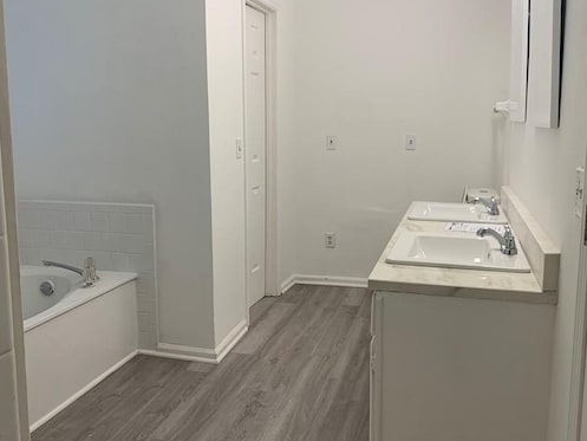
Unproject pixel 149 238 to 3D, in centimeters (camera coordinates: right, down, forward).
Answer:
(-77, 9, 315)

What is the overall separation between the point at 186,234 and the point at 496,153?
2.27 meters

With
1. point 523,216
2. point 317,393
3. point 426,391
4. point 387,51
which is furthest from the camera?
point 387,51

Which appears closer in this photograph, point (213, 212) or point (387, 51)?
point (213, 212)

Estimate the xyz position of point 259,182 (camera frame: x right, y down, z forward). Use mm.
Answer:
(-238, -265, 4052)

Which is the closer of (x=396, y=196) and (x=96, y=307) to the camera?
(x=96, y=307)

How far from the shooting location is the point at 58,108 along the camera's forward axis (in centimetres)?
322

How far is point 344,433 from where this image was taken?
7.94 feet

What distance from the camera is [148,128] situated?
10.1ft

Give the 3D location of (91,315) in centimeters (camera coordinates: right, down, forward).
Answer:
(-98, 46, 285)

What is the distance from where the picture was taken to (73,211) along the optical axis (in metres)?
3.26

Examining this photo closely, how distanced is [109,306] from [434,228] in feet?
5.49

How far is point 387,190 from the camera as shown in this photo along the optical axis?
430 centimetres

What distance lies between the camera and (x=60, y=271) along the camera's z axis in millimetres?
3242

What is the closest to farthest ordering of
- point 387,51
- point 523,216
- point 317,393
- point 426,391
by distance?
point 426,391
point 523,216
point 317,393
point 387,51

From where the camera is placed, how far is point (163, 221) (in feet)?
10.2

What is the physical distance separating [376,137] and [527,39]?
76.5 inches

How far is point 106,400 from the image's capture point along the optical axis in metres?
2.75

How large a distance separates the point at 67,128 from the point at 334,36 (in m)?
2.03

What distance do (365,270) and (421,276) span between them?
2620mm

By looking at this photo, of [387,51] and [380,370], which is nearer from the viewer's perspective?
[380,370]

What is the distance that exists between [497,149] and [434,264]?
91.6 inches

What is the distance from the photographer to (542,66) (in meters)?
1.87
